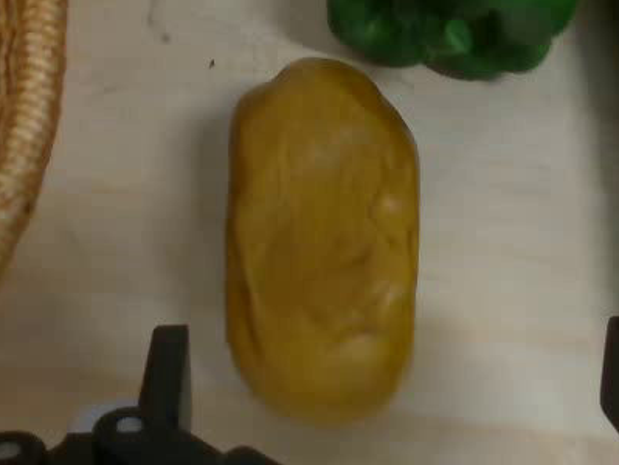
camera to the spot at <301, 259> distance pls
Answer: That's 8.7in.
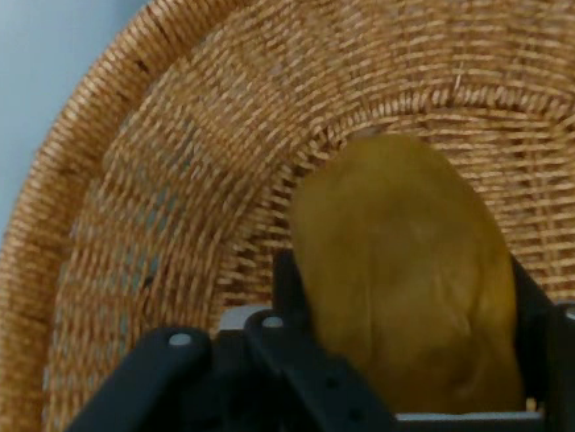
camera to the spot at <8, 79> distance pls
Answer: That's 13.3in.
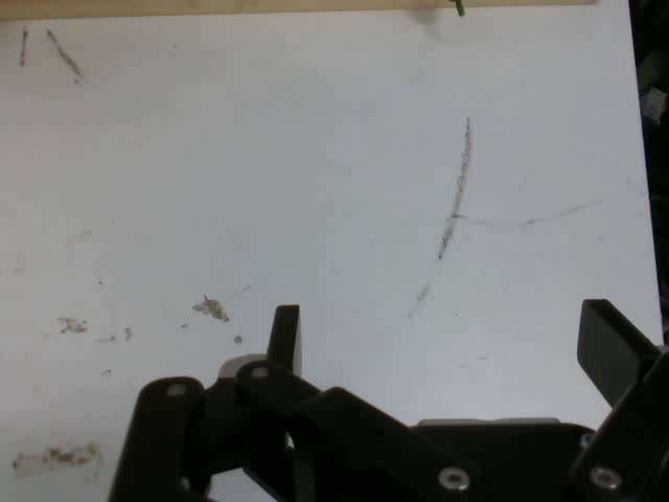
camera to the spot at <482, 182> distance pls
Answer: That's 15.7in.
